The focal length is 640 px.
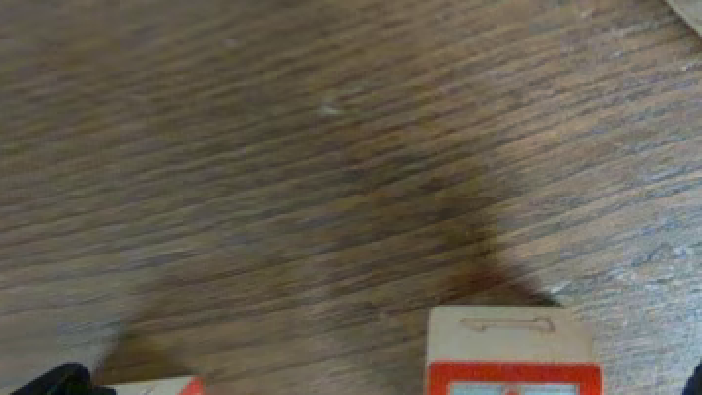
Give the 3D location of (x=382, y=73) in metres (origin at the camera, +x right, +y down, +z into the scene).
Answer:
(0.007, -0.028, 0.142)

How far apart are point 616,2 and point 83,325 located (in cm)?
14.5

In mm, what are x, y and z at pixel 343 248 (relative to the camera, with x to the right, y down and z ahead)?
(-2, 12, 148)

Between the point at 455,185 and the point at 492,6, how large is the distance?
0.04 meters

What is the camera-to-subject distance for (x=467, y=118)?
0.461ft

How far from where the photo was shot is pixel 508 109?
0.457 ft

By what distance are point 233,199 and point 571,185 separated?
0.08 meters

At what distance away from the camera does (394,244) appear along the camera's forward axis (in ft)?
0.48

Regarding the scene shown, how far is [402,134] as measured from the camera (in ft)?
0.47

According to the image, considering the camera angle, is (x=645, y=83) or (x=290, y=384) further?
(x=290, y=384)

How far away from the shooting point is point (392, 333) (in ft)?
0.49

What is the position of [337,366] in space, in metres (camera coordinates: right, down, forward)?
(-0.003, 0.040, 0.152)

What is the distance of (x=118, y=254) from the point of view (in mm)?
157

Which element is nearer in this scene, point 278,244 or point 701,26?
point 701,26

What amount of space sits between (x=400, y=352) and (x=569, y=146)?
6.0 cm

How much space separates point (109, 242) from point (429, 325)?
0.08m

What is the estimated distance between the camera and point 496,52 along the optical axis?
0.453 ft

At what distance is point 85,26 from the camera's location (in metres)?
0.15

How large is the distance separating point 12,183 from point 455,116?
109 mm

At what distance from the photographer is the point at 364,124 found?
0.14m

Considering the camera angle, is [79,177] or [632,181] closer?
[632,181]
